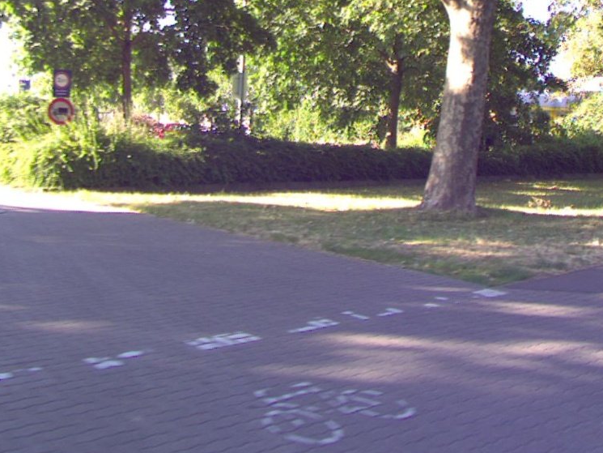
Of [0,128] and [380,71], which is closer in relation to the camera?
[0,128]

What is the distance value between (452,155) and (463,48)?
1.89m

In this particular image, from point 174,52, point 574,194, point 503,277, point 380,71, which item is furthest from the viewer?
point 380,71

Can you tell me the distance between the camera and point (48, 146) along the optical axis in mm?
16830

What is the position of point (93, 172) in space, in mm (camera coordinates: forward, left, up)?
(17007, 4466, 1120)

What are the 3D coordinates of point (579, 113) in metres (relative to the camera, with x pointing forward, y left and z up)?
(37.62, -12.80, 5.07)

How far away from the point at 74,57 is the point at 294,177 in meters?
6.21

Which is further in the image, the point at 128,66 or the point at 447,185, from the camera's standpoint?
the point at 128,66

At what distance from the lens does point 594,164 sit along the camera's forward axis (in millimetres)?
30081

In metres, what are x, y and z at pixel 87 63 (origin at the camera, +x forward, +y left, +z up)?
(19.42, 5.32, 3.87)

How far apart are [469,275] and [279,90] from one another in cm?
1685

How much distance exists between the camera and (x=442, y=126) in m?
14.7

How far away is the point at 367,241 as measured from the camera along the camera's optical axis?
1024cm

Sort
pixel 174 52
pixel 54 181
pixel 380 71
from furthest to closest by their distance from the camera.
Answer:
1. pixel 380 71
2. pixel 174 52
3. pixel 54 181

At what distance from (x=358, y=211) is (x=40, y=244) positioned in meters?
6.14

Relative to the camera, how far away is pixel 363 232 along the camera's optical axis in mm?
10999

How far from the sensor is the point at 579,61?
1376 inches

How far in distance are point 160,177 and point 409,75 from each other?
15856 mm

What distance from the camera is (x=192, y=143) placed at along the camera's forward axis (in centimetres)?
1894

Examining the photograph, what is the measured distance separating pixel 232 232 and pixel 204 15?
8522 millimetres

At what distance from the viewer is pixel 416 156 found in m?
23.7

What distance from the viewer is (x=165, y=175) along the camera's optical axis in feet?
59.0

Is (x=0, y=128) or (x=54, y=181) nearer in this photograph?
(x=54, y=181)
